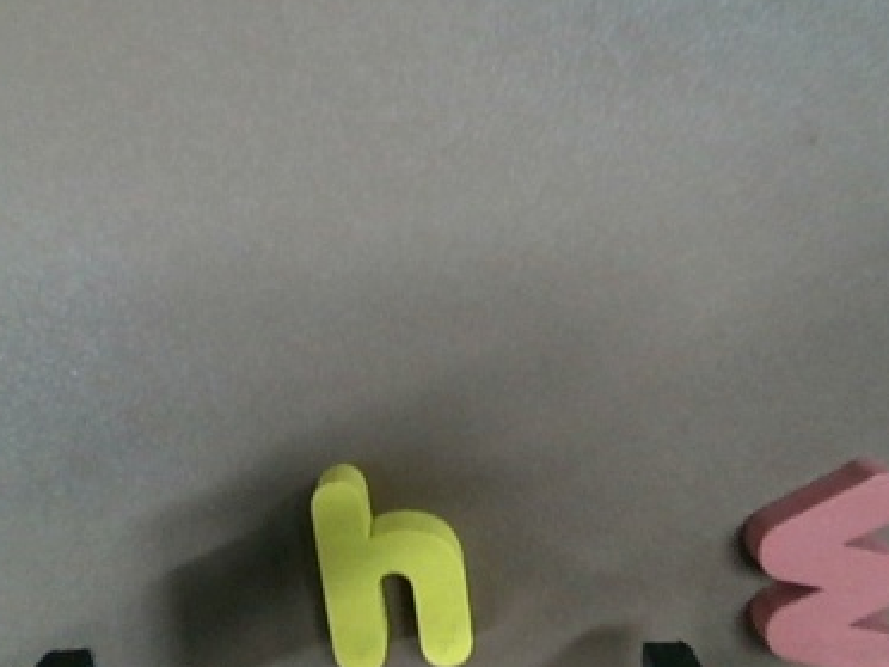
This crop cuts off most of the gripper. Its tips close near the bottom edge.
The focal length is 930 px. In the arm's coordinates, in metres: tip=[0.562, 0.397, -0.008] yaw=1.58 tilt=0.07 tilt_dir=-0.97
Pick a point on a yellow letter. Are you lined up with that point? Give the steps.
Yellow letter: at (362, 551)
Spot straight below the gripper: (372, 658)
Error right in the picture ≈ 0.000 m
Error up in the picture ≈ 0.024 m
Picture right, in the arm's axes = (cos(yaw), sin(yaw)) = (cos(1.58), sin(1.58)) = (-0.009, 1.000)
Picture up, in the arm's axes = (-sin(yaw), cos(yaw)) = (-1.000, -0.009)
Move = error right * picture right + error up * picture up = 0.000 * (-0.009, 1.000) + 0.024 * (-1.000, -0.009) = (-0.024, 0.000) m
New position = tip + move = (0.562, 0.397) + (-0.024, 0.000) = (0.538, 0.397) m
Length of the move = sqrt((-0.024)^2 + 0.000^2) = 0.024 m
Lined up (within 0.02 m)? 0.024 >= 0.02, so no
